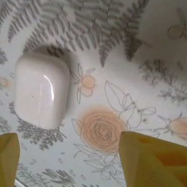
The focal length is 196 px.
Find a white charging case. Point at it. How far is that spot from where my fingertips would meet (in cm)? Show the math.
Where the fingertips would meet: pixel (69, 141), depth ≈ 9.3 cm
White charging case: pixel (42, 91), depth ≈ 14.4 cm
Ahead = object depth - fingertip depth = 14.4 - 9.3 = 5.1 cm
Right of the fingertips ≈ -1.9 cm
Down from the fingertips ≈ -1.8 cm
Distance = √(ahead² + right² + down²) = √(5.1² + (-1.9)² + (-1.8)²) = 5.7 cm
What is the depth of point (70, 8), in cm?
13.9
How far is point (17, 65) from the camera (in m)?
0.150
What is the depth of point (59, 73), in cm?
14.0
